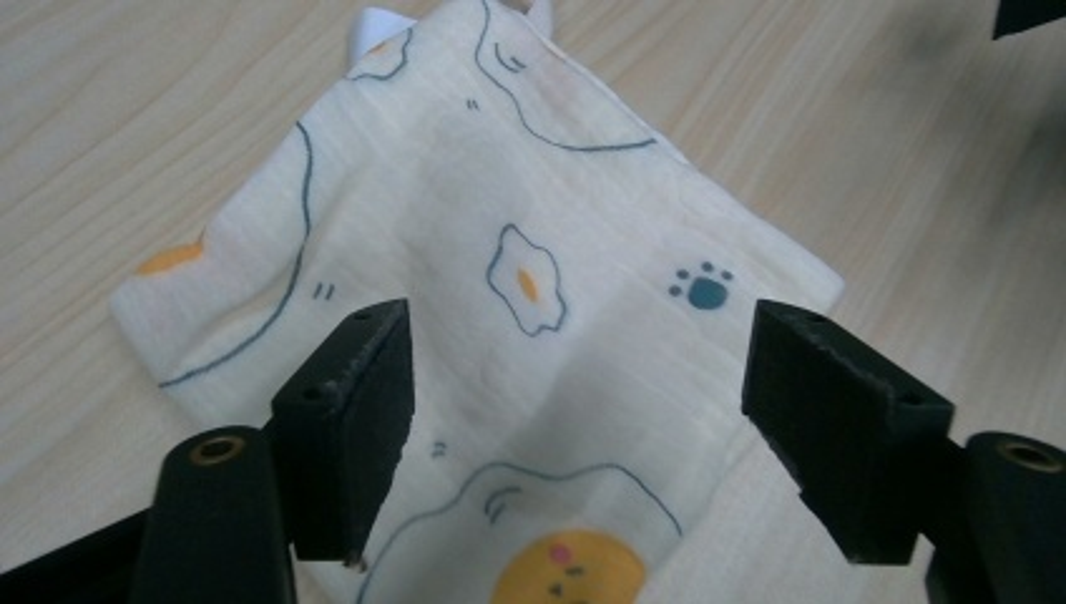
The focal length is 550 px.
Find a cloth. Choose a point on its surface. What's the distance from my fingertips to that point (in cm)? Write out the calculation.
Where the fingertips would meet: at (579, 338), depth ≈ 11.4 cm
Cloth: at (468, 190), depth ≈ 15.4 cm
Forward = object depth - fingertip depth = 15.4 - 11.4 = 4.0 cm
Right of the fingertips ≈ -2.8 cm
Down from the fingertips ≈ -3.9 cm
Total distance = √(forward² + right² + down²) = √(4.0² + (-2.8)² + (-3.9)²) = 6.2 cm
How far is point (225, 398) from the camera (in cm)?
14.0
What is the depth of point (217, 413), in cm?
13.8
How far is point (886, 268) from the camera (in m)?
0.18
